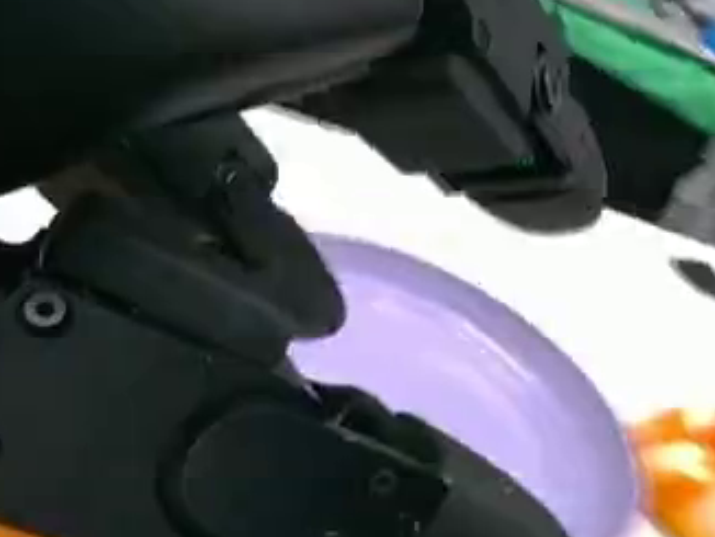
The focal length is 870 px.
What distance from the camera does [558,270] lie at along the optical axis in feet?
1.829

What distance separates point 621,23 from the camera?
0.916m

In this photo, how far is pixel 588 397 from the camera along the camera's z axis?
0.388m

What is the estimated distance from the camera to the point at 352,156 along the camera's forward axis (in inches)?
23.19

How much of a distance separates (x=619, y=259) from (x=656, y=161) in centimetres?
38.8

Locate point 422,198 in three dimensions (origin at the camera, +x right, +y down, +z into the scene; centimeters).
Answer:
(4.4, -4.7, 57.6)

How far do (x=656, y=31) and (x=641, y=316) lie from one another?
561mm

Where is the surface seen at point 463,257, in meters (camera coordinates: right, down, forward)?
(0.065, -0.007, 0.522)

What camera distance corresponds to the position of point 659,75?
90.4cm

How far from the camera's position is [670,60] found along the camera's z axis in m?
0.909

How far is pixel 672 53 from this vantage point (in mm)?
918

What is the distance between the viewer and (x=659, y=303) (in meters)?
0.581

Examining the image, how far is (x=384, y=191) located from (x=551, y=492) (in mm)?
260

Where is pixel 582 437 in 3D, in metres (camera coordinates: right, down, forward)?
(0.099, 0.075, 0.375)

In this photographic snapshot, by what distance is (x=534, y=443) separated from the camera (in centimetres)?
37.4

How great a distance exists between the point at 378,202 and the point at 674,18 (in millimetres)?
1167
